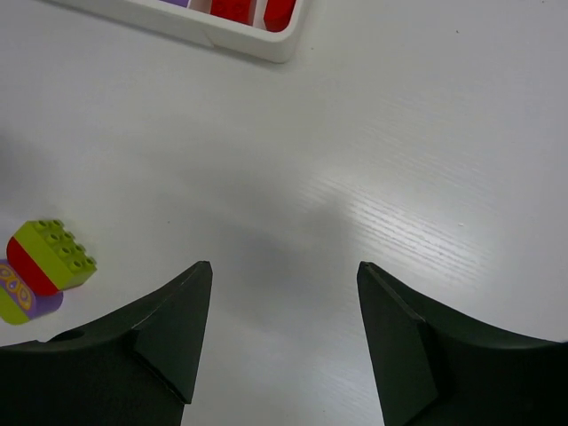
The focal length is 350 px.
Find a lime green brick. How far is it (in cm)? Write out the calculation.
Location: (54, 248)
Opposite edges: (30, 221), (82, 282)
Span in pixels = √((82 − 30)² + (282 − 221)²) = 80 px
True span ≈ 6.8 cm
Distance = focal length × true span / span in pixels = 350 × 6.8 / 80 = 29.8 cm
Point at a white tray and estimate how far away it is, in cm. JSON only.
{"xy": [193, 26], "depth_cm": 25.9}
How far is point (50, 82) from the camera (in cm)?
32.2
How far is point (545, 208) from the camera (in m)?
0.276
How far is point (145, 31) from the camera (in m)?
0.311
